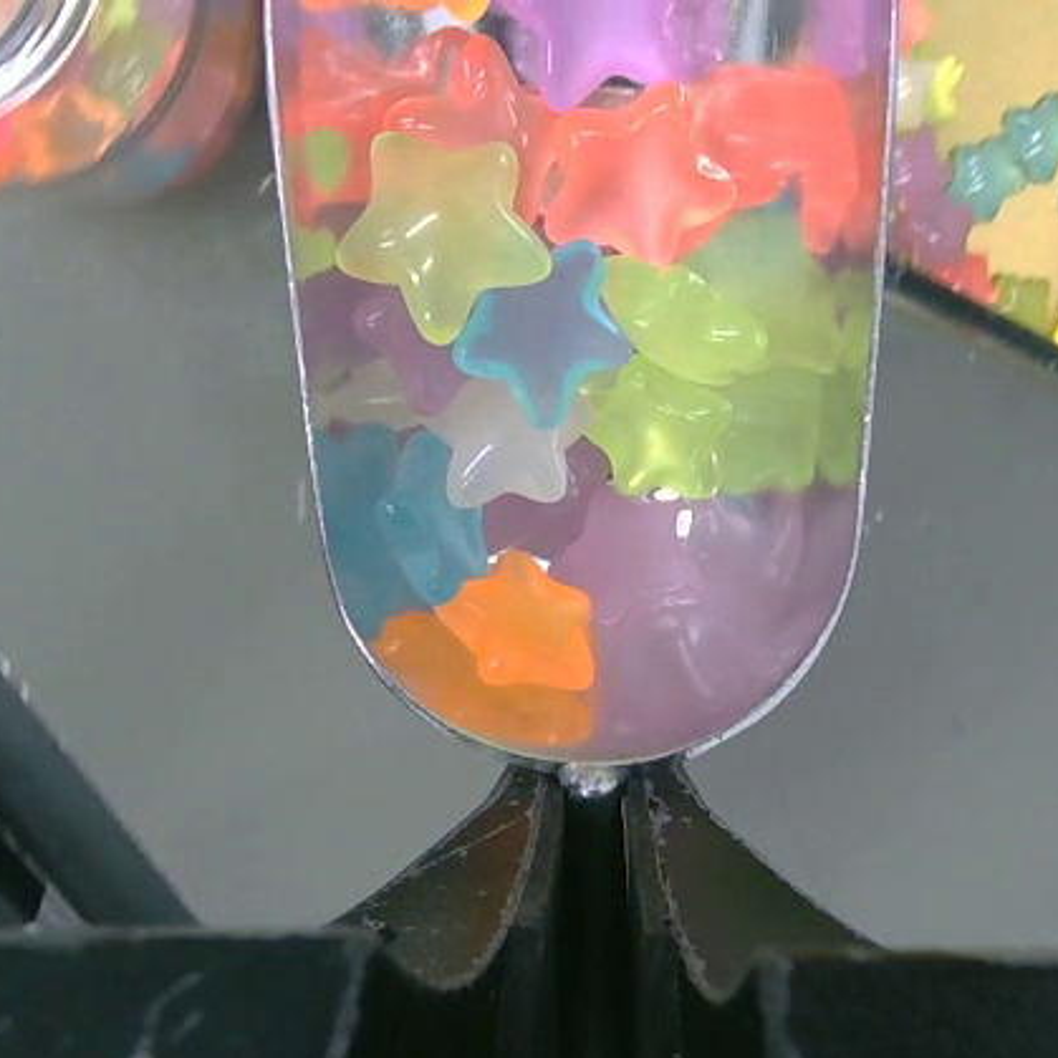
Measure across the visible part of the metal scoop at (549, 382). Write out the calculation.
Real span ≈ 6.0 cm
Edges: (304, 382), (869, 382)
Span in pixels = 869 - 304 = 565 px
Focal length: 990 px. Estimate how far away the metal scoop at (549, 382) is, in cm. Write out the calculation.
Depth = focal length * real span / span in pixels = 990 * 6.0 / 565 = 10.5 cm
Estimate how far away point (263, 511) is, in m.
0.263
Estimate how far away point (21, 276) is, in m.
0.232
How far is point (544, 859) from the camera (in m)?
0.094
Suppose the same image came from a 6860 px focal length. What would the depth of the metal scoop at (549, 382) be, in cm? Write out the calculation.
Depth = focal length * real span / span in pixels = 6860 * 6.0 / 565 = 72.8 cm
